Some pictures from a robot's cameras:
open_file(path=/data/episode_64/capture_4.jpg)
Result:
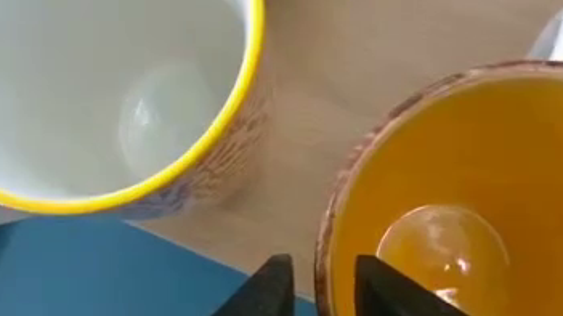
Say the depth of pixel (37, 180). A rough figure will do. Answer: 12 cm
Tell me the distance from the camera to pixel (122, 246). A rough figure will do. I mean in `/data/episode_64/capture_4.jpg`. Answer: 36 cm
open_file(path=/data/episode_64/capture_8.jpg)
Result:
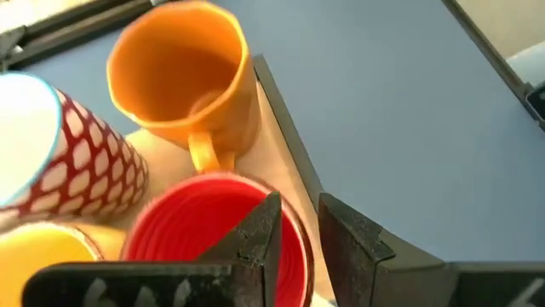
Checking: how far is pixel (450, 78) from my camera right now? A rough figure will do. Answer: 40 cm
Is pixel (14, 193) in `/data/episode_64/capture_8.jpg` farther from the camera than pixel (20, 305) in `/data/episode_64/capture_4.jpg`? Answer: No
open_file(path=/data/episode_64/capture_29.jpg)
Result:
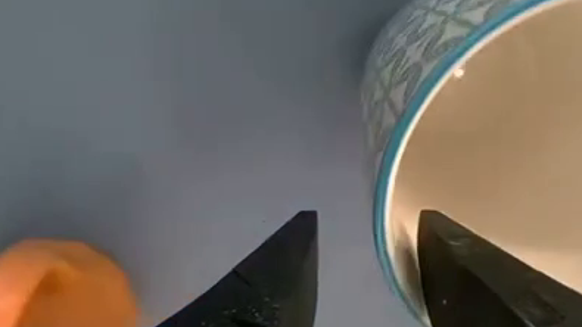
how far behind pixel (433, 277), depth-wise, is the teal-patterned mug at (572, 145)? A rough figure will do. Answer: 4 cm
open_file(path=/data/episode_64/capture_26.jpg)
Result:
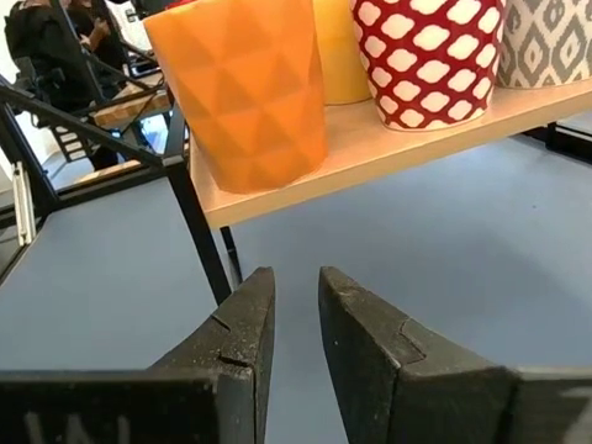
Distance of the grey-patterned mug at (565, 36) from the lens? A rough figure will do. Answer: 24 cm
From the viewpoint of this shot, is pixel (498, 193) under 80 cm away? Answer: Yes
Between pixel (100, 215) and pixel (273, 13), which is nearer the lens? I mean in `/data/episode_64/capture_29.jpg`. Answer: Pixel (273, 13)
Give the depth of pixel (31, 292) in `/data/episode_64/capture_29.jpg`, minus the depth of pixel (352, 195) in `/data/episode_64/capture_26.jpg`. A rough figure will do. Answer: -32 cm
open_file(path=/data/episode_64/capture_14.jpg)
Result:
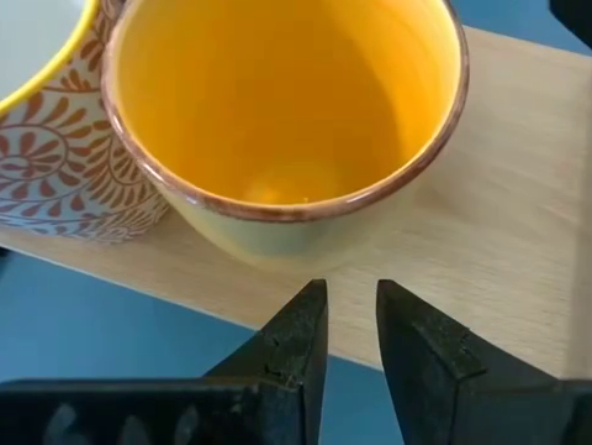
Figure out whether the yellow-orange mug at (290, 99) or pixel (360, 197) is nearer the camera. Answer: Pixel (360, 197)
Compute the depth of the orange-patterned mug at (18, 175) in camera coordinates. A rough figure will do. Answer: 11 cm
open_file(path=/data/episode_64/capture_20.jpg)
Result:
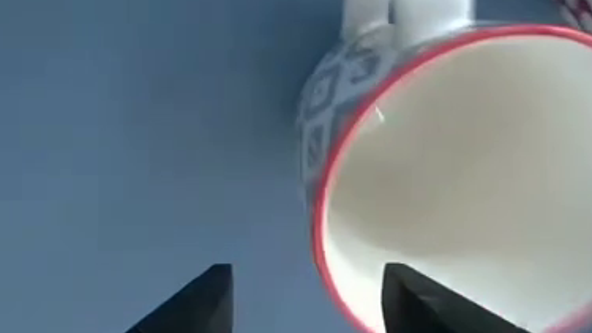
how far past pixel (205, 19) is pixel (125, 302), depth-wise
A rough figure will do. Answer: 3 cm
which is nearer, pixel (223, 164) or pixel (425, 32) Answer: Pixel (425, 32)
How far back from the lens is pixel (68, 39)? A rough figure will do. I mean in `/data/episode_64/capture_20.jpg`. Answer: 20 cm
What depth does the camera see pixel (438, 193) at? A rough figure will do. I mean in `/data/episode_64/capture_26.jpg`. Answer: 43 cm
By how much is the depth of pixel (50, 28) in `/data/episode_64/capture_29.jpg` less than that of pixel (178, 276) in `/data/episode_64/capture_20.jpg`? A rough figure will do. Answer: 5 cm
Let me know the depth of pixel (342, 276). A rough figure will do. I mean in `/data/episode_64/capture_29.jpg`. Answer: 22 cm
